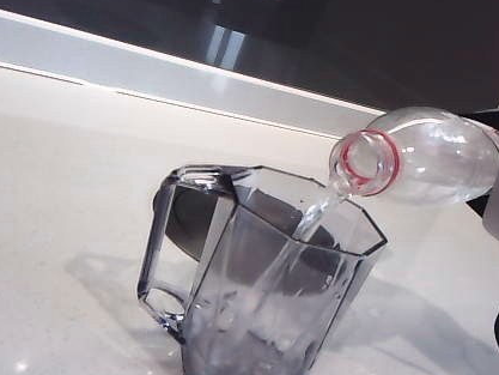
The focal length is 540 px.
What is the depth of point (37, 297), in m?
0.293
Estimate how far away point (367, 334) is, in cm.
37.4
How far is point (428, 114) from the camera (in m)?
0.286
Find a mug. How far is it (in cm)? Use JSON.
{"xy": [249, 296], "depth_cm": 24.4}
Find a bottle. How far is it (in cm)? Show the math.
Pixel: (419, 155)
Edge pixels: (412, 202), (423, 107)
Apparent size = sqrt((423 - 412)^2 + (202 - 107)^2) = 96 px
Actual size ≈ 5.1 cm
Distance from the camera = focal length * actual size / apparent size = 540 * 5.1 / 96 = 28.7 cm
